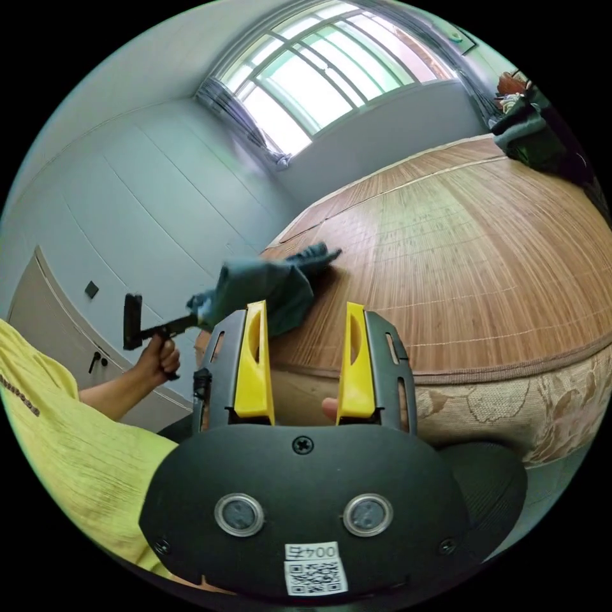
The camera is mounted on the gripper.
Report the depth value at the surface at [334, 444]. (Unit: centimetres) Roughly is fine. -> 4 cm
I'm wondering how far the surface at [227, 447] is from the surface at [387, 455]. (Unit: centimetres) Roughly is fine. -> 5 cm
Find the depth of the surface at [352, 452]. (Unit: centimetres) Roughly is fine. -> 4 cm
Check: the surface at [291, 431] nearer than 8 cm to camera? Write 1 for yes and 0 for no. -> 1
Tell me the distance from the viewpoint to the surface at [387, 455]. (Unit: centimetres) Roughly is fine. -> 4 cm
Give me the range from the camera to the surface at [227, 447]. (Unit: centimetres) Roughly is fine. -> 4 cm
